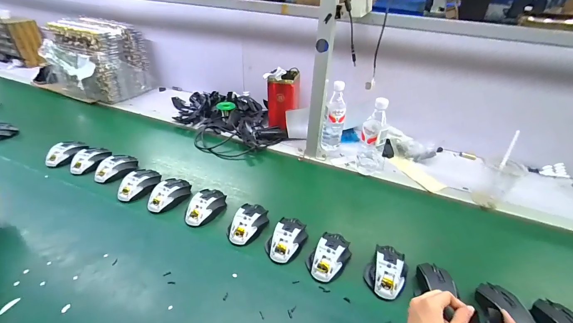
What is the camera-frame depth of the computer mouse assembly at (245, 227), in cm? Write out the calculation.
Opposite edges: (261, 205), (231, 243)
Physical span across the view ≈ 11.0 cm
Span in the image = √((261 - 231)² + (243 - 205)²) = 48 px
Focal length ≈ 280 px
Distance = focal length · physical span / span in the image = 280 · 11.0 / 48 = 64.2 cm
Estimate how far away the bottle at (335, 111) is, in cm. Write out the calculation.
Opposite edges: (341, 80), (328, 151)
Physical span across the view ≈ 23.3 cm
Span in the image = √((341 - 328)² + (151 - 80)²) = 72 px
Distance = focal length · physical span / span in the image = 280 · 23.3 / 72 = 90.6 cm
